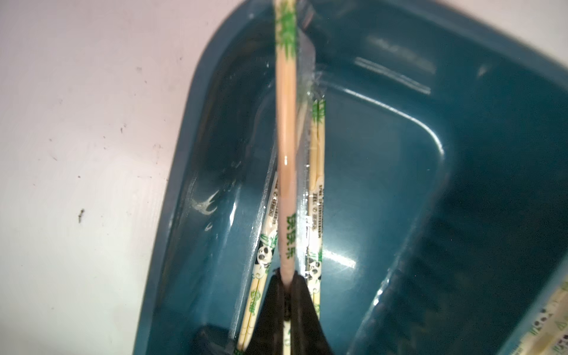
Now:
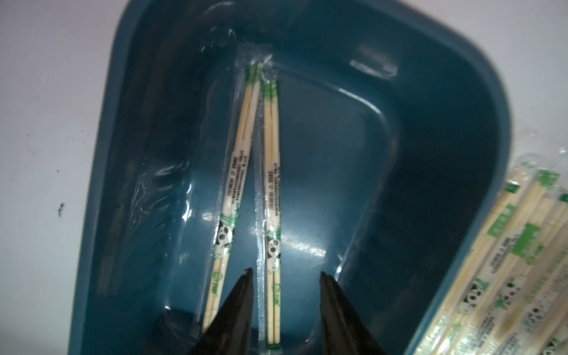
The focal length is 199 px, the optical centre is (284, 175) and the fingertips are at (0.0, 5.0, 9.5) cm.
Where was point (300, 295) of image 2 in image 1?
[337, 315]
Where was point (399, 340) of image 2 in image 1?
out of view
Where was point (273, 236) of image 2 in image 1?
[315, 258]
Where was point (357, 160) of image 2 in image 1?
[405, 180]
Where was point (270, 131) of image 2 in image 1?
[316, 153]
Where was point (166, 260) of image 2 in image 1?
[206, 279]
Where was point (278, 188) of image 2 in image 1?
[322, 210]
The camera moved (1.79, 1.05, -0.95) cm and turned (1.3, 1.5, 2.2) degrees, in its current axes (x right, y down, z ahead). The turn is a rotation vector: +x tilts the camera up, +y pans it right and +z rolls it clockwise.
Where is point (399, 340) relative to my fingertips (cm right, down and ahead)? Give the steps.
Match in image 1: out of view, so can't triangulate
Estimated depth ≈ 12.4 cm
Right of the camera ≈ 7.2 cm
Down from the camera ≈ 9.7 cm
From the fingertips = (right, down, depth) - fingertips = (7.2, 9.7, 12.4) - (0.0, 5.0, 9.5) = (7.2, 4.7, 2.9) cm
Between the fingers? no
